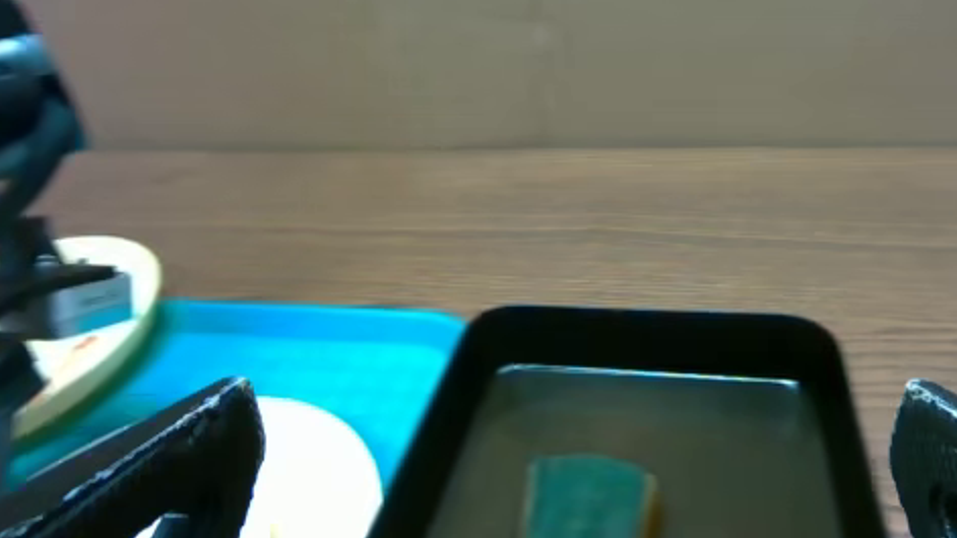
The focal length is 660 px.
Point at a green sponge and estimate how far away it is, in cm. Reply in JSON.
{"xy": [590, 500], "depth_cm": 25.7}
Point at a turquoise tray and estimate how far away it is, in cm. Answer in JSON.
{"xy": [346, 358], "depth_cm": 38.6}
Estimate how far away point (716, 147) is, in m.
0.628
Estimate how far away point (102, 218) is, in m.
0.598
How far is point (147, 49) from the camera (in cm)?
68.8
